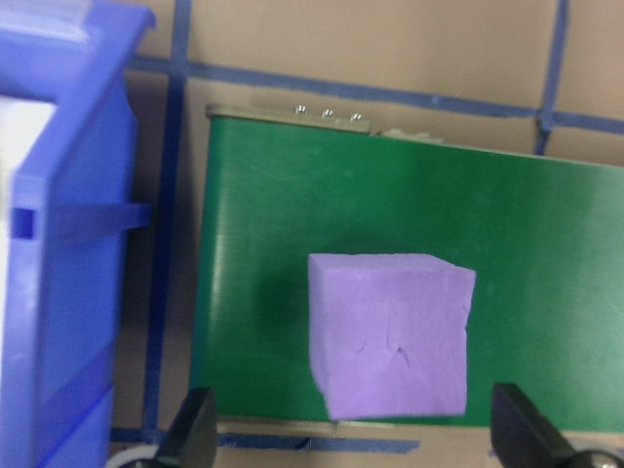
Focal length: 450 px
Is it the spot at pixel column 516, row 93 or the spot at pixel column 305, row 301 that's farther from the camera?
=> The spot at pixel column 516, row 93, I'd say.
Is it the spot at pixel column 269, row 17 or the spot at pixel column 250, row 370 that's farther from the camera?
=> The spot at pixel column 269, row 17, I'd say.
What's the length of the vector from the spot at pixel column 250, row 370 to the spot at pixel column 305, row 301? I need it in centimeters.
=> Around 4.5 centimeters.
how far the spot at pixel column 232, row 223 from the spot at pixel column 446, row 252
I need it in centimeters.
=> Close to 11.0 centimeters.
